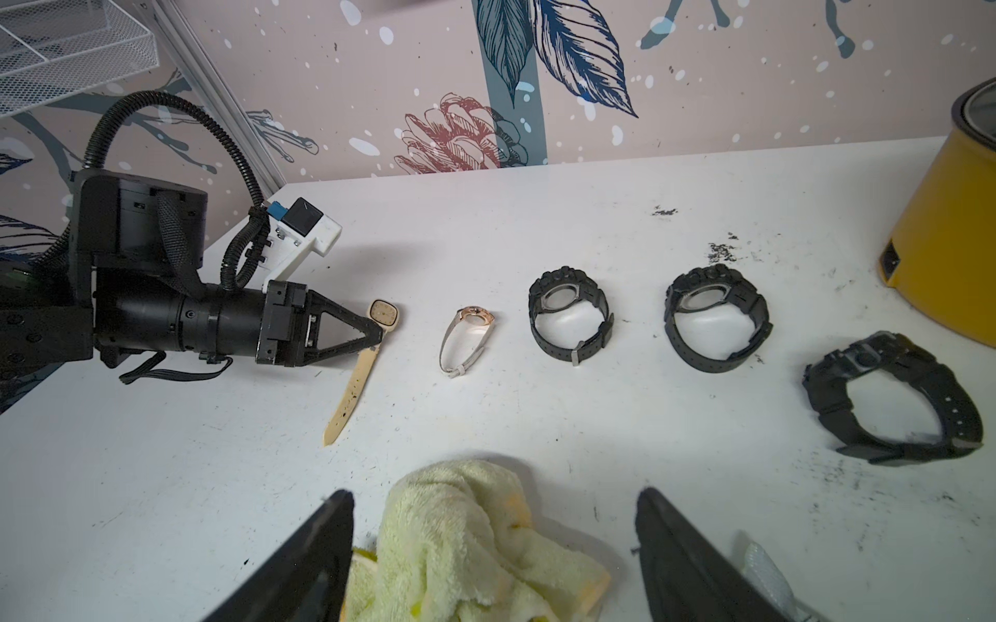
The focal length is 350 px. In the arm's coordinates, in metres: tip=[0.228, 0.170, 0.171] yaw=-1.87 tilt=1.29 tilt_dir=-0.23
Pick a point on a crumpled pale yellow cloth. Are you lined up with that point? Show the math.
Crumpled pale yellow cloth: pixel (458, 539)
Going straight down, the gripper lands at: (554, 604)
Gap right in the picture ≈ -0.037 m
Gap up in the picture ≈ 0.016 m
Picture right, in the arm's axes = (cos(yaw), sin(yaw)) = (cos(-1.87), sin(-1.87)) = (-0.295, -0.956)
Picture up, in the arm's axes = (-sin(yaw), cos(yaw)) = (0.956, -0.295)
Move = gap right × picture right + gap up × picture up = -0.037 × (-0.295, -0.956) + 0.016 × (0.956, -0.295) = (0.026, 0.031) m
Goal = tip + move = (0.228, 0.170) + (0.026, 0.031) = (0.254, 0.201) m
Distance to move = √(0.026² + 0.031²) = 0.040 m
Lined up (within 0.02 m)? 0.040 ≥ 0.02, so no
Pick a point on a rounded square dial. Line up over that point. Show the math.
Rounded square dial: pixel (384, 311)
Going straight down, the gripper lands at: (554, 604)
Gap right in the picture ≈ -0.157 m
Gap up in the picture ≈ 0.239 m
Picture right, in the arm's axes = (cos(yaw), sin(yaw)) = (cos(-1.87), sin(-1.87)) = (-0.295, -0.956)
Picture up, in the arm's axes = (-sin(yaw), cos(yaw)) = (0.956, -0.295)
Move = gap right × picture right + gap up × picture up = -0.157 × (-0.295, -0.956) + 0.239 × (0.956, -0.295) = (0.275, 0.080) m
Goal = tip + move = (0.228, 0.170) + (0.275, 0.080) = (0.503, 0.250) m
Distance to move = √(0.275² + 0.080²) = 0.286 m
Already lined up (within 0.02 m)? 0.286 ≥ 0.02, so no
